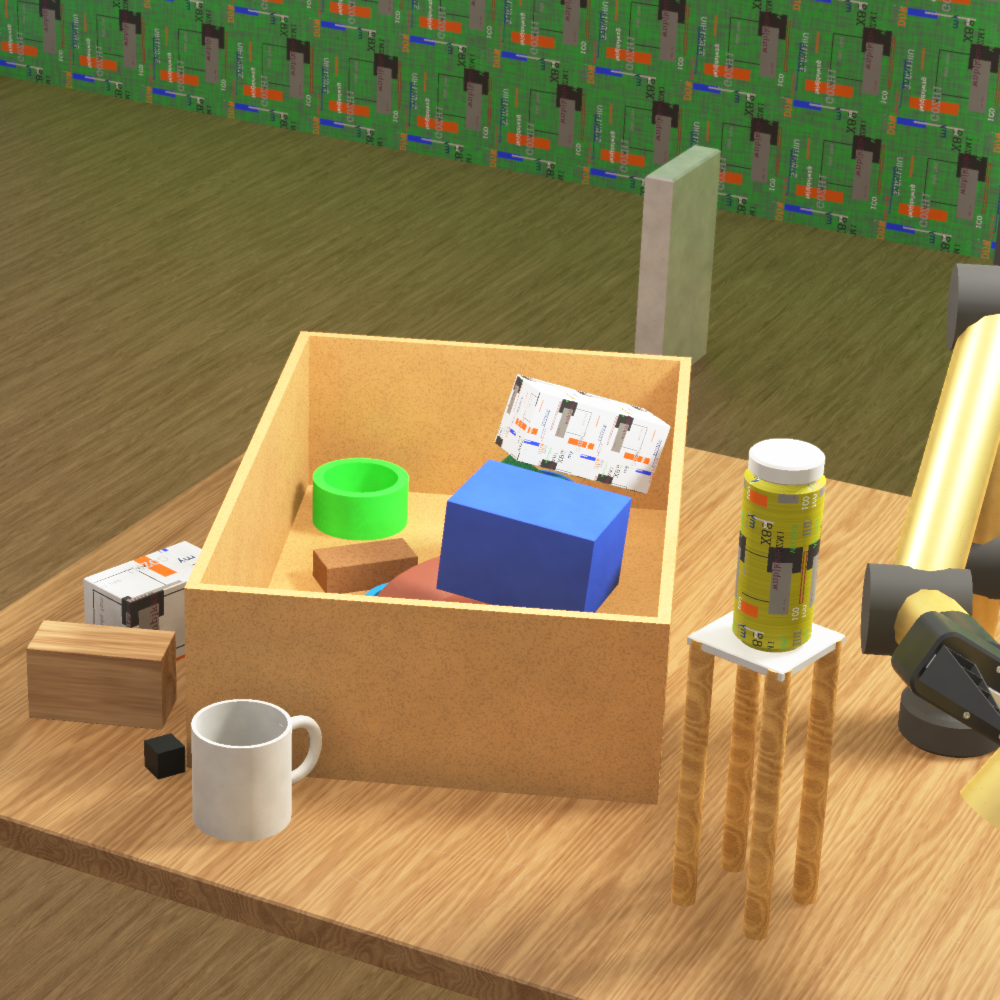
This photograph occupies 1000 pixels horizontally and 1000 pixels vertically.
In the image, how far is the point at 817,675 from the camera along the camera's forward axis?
2054 mm

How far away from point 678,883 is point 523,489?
16.33 inches

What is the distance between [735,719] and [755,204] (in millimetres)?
3842

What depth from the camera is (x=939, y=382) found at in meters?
5.015

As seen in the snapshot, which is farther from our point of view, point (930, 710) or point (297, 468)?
point (297, 468)

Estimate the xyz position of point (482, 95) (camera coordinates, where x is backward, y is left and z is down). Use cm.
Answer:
(-606.6, 3.9, -90.8)

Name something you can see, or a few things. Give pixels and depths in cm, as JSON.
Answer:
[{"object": "cube", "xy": [164, 756], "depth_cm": 226.8}]

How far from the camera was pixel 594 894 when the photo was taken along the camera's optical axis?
7.013 feet

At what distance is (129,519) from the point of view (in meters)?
4.343

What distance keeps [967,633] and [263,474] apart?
0.813m

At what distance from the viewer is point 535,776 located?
2.266 meters

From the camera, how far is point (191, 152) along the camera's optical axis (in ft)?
20.143

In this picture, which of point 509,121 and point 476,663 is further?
point 509,121

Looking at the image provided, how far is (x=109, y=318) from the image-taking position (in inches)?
203.19

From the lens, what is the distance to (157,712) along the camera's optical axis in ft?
7.692

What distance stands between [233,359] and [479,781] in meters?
2.804

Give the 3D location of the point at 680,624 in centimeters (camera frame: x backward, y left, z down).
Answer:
(-257.2, -17.2, 11.8)

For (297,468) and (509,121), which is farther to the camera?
(509,121)
